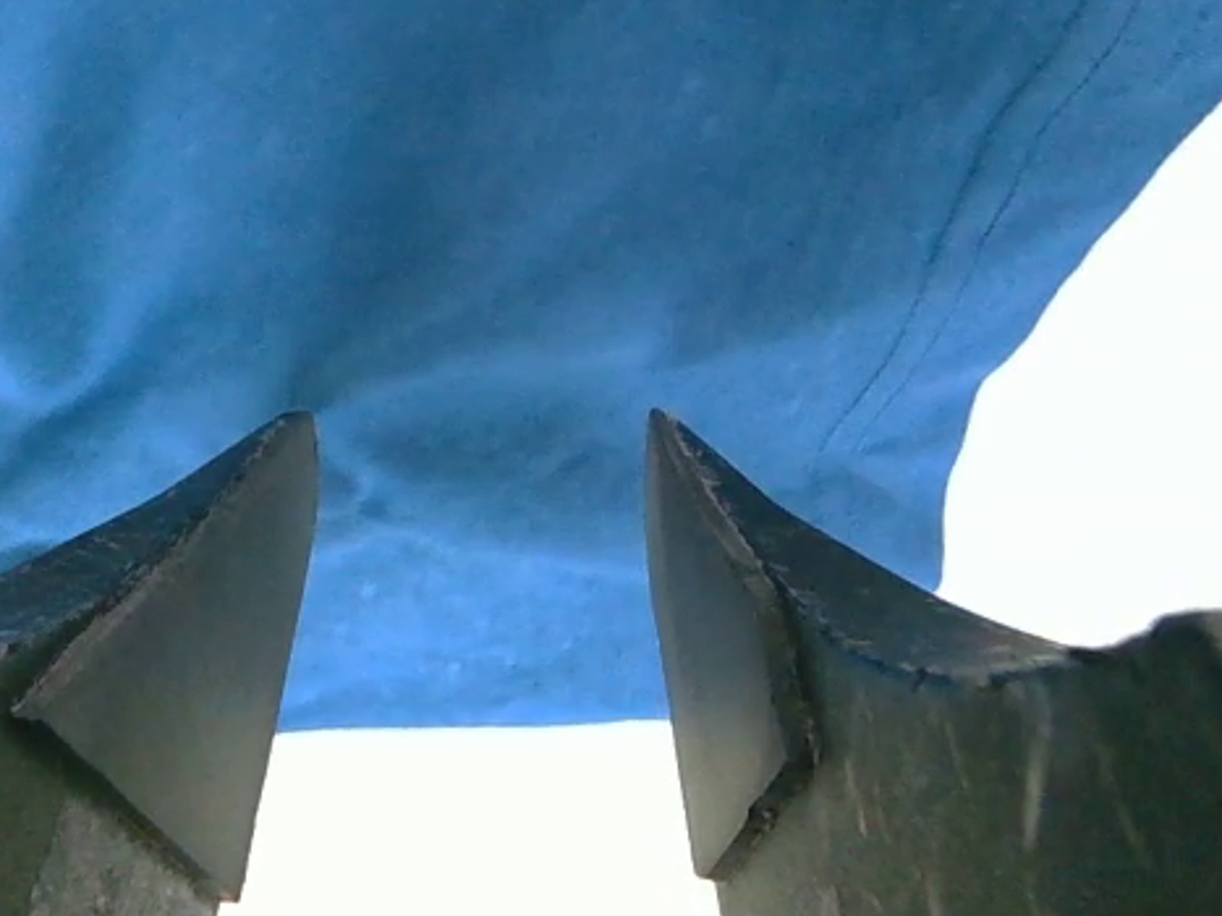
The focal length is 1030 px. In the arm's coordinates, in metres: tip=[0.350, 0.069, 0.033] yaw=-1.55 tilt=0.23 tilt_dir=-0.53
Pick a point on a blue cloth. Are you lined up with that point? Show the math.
Blue cloth: at (129, 108)
Going straight down, the gripper lands at: (468, 377)
Offset right in the image ≈ -0.040 m
Offset up in the image ≈ 0.049 m
Image right, in the arm's axes = (cos(yaw), sin(yaw)) = (cos(-1.55), sin(-1.55)) = (0.021, -1.000)
Image up, in the arm's axes = (-sin(yaw), cos(yaw)) = (1.000, 0.021)
Move = offset right * image right + offset up * image up = -0.040 * (0.021, -1.000) + 0.049 * (1.000, 0.021) = (0.048, 0.041) m
New position = tip + move = (0.350, 0.069) + (0.048, 0.041) = (0.398, 0.110) m
Length of the move = sqrt(0.048^2 + 0.041^2) = 0.063 m
Lined up (within 0.02 m)? 0.063 >= 0.02, so no
